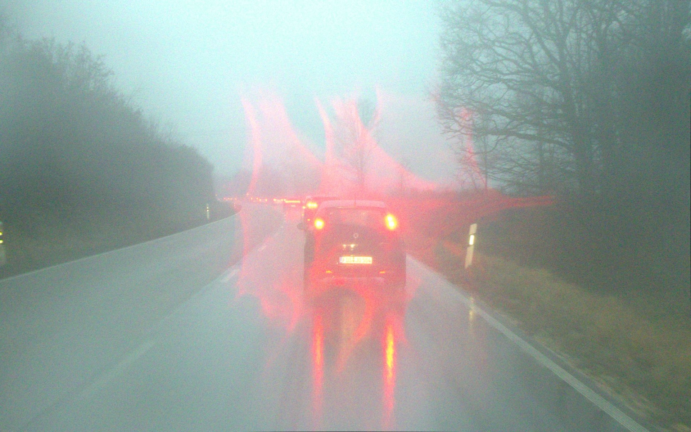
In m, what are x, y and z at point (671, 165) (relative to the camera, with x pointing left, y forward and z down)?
(-15.01, 56.48, -2.10)

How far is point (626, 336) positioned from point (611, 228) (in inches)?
1338

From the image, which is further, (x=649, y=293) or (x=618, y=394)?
(x=649, y=293)

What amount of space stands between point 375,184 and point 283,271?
1.93m

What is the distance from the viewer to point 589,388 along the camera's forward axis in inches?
397

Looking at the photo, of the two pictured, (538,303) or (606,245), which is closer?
(538,303)

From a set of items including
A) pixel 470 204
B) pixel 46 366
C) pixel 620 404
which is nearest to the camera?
pixel 620 404

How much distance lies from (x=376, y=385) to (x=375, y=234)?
2.30 meters

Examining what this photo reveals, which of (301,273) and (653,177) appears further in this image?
(653,177)

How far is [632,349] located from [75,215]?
119 feet

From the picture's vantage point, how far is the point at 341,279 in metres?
19.0

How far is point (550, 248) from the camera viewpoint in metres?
46.4

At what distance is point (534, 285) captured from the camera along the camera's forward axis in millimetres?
19498

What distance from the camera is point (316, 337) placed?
18886 millimetres

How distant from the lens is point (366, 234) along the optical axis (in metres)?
18.9

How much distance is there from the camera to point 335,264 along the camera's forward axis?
62.1 ft

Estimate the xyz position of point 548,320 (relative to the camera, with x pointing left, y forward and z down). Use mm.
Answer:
(-2519, 15141, 1330)

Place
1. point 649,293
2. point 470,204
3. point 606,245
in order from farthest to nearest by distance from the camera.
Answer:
point 606,245 → point 649,293 → point 470,204

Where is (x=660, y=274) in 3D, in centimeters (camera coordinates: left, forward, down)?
(-1219, 4734, 239)

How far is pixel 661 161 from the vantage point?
54032 mm

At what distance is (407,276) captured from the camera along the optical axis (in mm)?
18934

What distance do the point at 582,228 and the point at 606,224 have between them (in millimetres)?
925

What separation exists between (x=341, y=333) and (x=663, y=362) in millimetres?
8145
